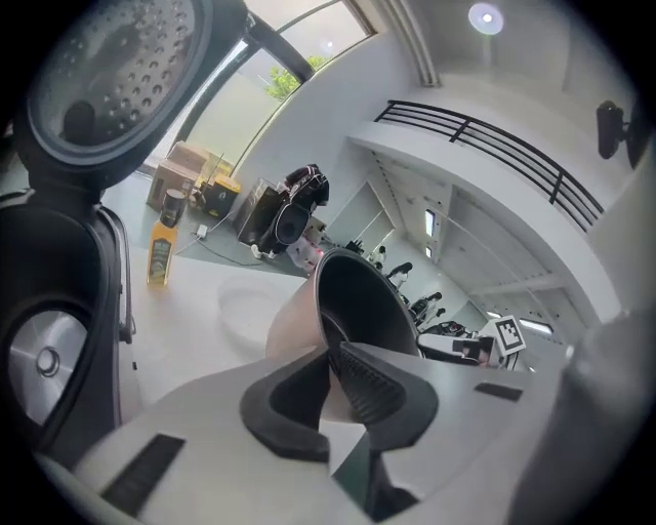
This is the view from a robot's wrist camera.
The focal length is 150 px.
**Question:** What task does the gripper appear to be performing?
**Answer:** Handling a cup-like container

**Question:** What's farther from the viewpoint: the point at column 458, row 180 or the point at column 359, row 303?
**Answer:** point at column 458, row 180

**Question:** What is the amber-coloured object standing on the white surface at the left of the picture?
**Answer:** A bottle with a dark cap

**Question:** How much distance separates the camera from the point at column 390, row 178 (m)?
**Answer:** 3.30

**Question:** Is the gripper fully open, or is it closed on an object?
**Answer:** Closed on an object

